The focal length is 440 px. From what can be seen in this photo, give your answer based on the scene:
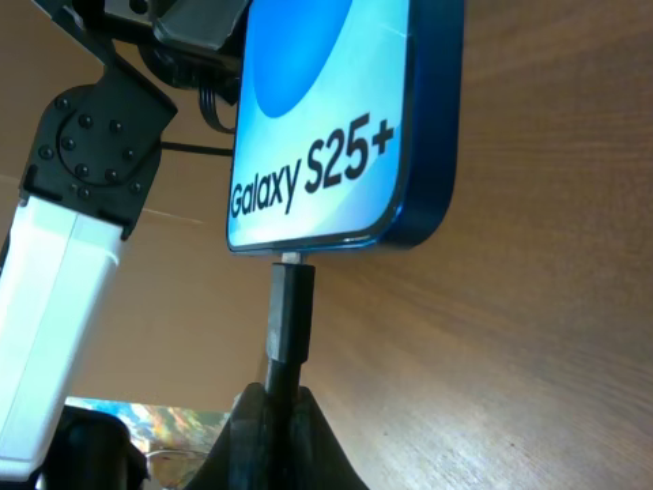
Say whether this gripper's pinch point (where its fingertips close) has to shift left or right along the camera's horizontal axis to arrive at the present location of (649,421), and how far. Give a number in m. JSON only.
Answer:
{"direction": "right", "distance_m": 0.211}

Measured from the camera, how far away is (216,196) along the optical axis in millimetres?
906

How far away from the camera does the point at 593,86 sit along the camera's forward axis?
14.93 inches

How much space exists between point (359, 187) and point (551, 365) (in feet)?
1.184

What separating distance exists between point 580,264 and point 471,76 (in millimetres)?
268

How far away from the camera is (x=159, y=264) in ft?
2.881

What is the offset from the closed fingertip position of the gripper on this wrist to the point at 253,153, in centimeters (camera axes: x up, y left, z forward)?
(5.6, 0.8, 0.8)

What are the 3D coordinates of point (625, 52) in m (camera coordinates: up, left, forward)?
(0.149, -0.230, 0.361)

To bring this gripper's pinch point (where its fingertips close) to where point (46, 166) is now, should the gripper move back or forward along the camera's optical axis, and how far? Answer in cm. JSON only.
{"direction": "forward", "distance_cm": 11.3}

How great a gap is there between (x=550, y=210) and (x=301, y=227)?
37.2cm

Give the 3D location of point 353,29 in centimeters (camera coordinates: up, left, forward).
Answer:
(3.3, -0.4, 6.8)

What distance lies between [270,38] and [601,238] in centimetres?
33.1

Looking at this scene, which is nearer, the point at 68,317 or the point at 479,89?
the point at 68,317

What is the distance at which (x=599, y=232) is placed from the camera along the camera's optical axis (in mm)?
350

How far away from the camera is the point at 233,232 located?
0.109 metres

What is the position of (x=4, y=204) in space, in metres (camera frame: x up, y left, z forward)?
(0.072, 0.577, 0.737)

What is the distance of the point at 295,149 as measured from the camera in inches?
3.20

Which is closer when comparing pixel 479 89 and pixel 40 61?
pixel 479 89

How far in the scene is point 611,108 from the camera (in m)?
0.361

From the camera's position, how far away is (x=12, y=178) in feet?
2.414

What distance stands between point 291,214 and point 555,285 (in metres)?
0.353

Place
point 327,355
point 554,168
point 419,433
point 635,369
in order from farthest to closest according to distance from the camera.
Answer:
point 327,355, point 419,433, point 554,168, point 635,369

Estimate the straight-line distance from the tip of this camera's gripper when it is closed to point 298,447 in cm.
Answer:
3.0

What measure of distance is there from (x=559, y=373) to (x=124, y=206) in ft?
1.102

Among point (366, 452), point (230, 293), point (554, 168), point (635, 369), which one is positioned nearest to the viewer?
point (635, 369)

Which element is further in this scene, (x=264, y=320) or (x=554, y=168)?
(x=264, y=320)

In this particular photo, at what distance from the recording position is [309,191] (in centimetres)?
7.5
